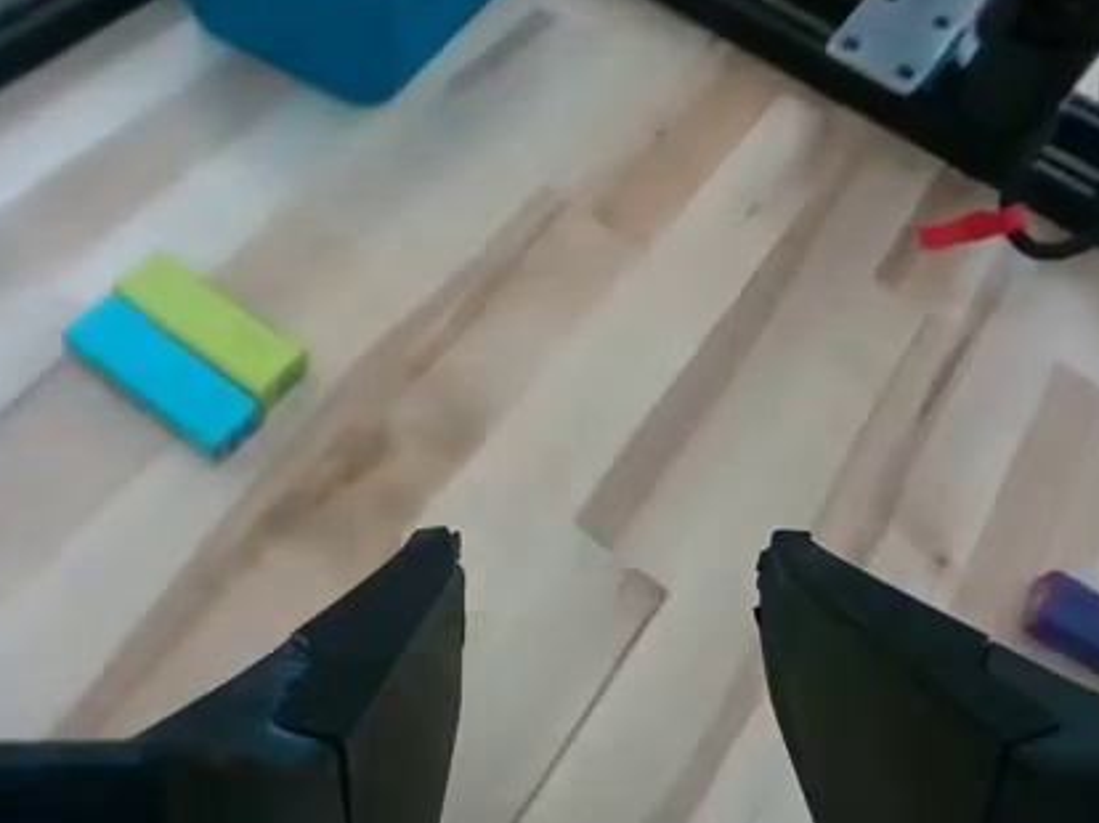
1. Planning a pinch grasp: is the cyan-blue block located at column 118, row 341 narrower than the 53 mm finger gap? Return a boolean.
true
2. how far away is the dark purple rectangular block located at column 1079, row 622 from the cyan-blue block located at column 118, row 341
360 mm
